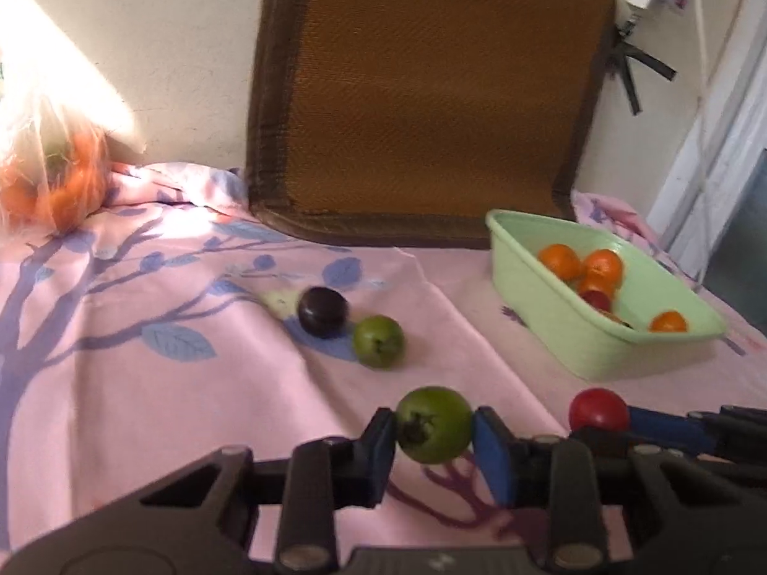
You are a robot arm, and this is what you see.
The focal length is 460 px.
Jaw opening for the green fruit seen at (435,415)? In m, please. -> 0.024
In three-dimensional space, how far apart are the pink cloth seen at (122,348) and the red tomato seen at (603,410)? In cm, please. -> 22.6
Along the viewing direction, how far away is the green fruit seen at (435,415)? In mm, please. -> 145
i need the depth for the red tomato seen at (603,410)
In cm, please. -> 18.2
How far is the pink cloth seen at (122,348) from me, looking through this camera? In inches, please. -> 7.4
